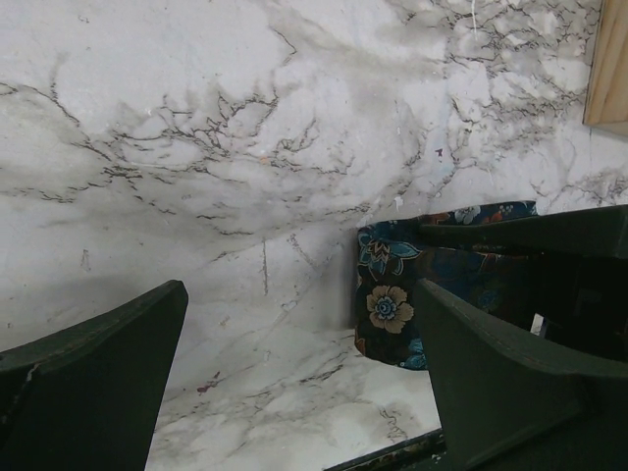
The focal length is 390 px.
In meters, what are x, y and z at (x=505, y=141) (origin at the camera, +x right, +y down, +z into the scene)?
(0.143, -0.075, 0.289)

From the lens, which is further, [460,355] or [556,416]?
[460,355]

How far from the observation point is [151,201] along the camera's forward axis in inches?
6.81

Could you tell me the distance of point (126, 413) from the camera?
0.10 meters

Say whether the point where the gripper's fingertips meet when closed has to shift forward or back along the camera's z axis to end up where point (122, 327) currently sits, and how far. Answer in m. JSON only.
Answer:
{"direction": "back", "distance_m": 0.049}

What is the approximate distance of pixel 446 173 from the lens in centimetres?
26.3

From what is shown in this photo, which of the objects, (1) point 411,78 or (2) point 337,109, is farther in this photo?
(1) point 411,78

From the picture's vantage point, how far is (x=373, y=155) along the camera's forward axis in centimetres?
23.0

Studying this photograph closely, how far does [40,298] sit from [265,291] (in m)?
0.10

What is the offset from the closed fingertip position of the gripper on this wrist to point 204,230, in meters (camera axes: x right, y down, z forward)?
(-0.048, -0.024, 0.038)

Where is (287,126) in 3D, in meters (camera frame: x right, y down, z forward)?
(-0.016, -0.059, 0.200)

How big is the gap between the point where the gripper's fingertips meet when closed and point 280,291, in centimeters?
6.6

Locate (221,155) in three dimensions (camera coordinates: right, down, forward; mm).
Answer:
(-46, -41, 185)

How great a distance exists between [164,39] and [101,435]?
154 millimetres

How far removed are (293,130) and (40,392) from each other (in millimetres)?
162

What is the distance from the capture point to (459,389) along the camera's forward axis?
4.12 inches

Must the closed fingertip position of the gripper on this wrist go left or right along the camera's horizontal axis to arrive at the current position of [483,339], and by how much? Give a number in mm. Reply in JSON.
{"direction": "right", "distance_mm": 46}

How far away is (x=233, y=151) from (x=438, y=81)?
146 millimetres

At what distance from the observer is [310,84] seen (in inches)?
8.00

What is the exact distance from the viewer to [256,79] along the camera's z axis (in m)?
0.19

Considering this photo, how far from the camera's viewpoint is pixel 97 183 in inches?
6.35

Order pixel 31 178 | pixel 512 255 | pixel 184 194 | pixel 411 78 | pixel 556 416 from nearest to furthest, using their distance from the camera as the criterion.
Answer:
1. pixel 556 416
2. pixel 31 178
3. pixel 184 194
4. pixel 512 255
5. pixel 411 78

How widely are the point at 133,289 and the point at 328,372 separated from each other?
125mm

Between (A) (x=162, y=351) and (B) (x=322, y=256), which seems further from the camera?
(B) (x=322, y=256)

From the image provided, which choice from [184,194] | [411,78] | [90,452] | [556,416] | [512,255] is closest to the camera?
[556,416]

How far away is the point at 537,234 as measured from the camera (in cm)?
18.5
